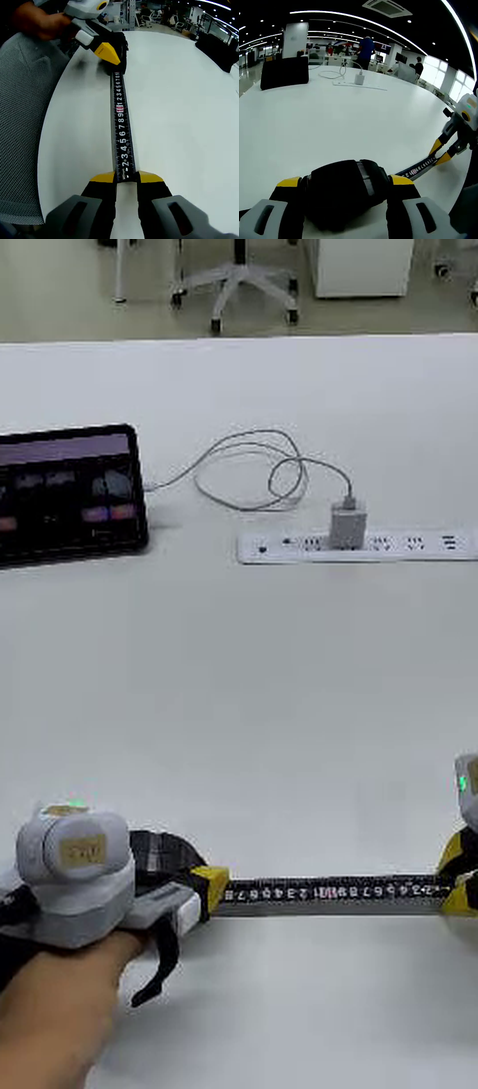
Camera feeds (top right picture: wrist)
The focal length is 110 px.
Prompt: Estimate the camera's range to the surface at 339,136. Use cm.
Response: 20.7 cm

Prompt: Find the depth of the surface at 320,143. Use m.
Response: 0.182 m

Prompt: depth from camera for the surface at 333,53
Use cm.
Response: 299.2 cm

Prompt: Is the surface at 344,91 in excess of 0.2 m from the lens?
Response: Yes

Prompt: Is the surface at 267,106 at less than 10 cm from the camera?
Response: No

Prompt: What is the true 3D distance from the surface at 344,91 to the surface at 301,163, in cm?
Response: 31.8 cm

